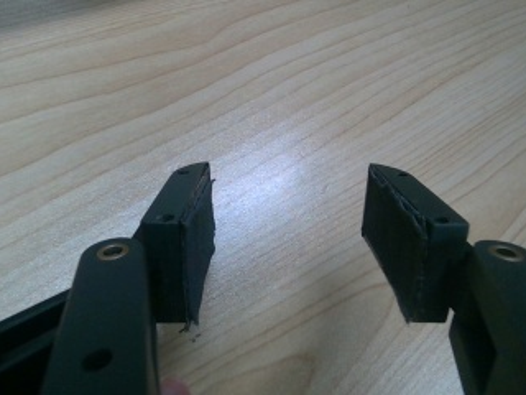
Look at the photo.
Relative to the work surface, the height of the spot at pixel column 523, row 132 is 0.0cm.
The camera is 11.2cm above the work surface.
